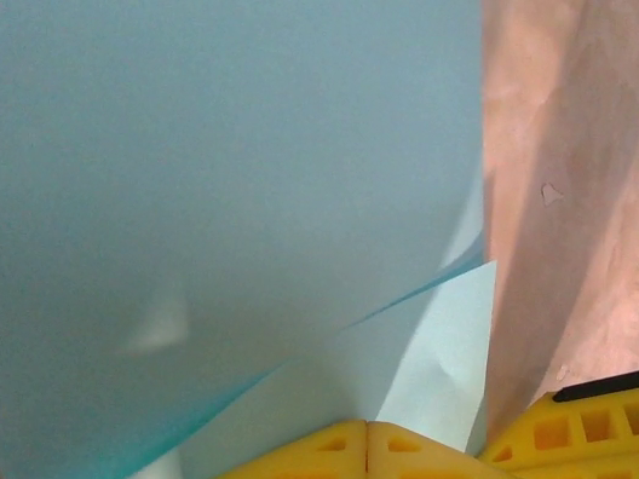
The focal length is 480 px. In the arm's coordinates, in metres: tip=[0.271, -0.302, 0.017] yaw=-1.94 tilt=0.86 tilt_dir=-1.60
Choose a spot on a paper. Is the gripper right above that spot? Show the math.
Paper: at (231, 165)
Spot straight below the gripper: (352, 439)
Gap right in the picture ≈ -0.025 m
Gap up in the picture ≈ 0.054 m
Picture right, in the arm's axes = (cos(yaw), sin(yaw)) = (cos(-1.94), sin(-1.94)) = (-0.361, -0.933)
Picture up, in the arm's axes = (-sin(yaw), cos(yaw)) = (0.933, -0.361)
Move = gap right · picture right + gap up · picture up = -0.025 · (-0.361, -0.933) + 0.054 · (0.933, -0.361) = (0.059, 0.004) m
New position = tip + move = (0.271, -0.302) + (0.059, 0.004) = (0.330, -0.298) m
Length of the move = √(0.059² + 0.004²) = 0.059 m
Lined up (within 0.02 m)? 0.059 ≥ 0.02, so no
